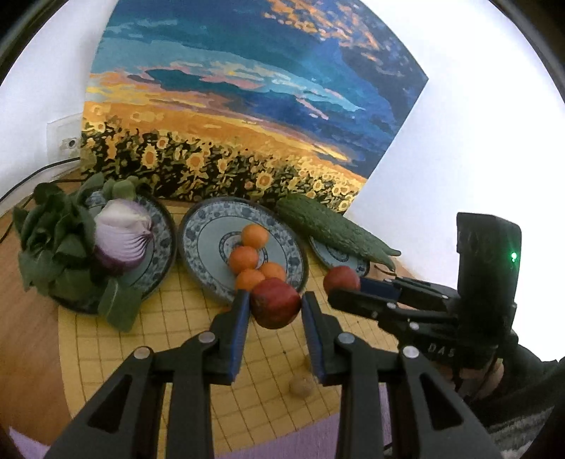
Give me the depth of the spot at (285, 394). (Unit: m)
0.184 meters
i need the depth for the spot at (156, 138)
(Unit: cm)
21.5 centimeters
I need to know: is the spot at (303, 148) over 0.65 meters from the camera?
no
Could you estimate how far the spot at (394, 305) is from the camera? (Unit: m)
0.131 meters
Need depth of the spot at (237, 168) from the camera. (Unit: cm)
29.4 centimeters
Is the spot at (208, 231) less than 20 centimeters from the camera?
no
